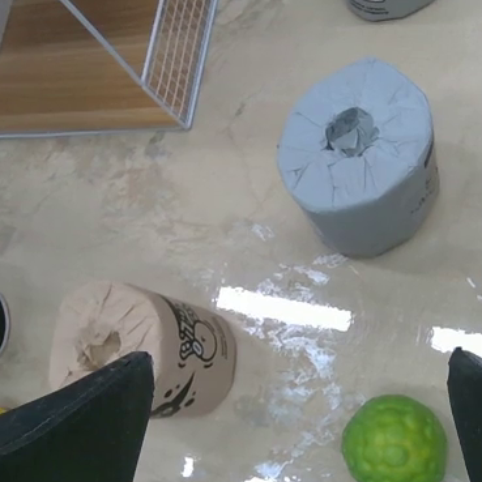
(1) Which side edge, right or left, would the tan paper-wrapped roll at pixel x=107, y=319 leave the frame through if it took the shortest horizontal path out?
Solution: Left.
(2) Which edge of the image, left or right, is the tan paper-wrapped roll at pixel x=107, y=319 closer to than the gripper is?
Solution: Left.
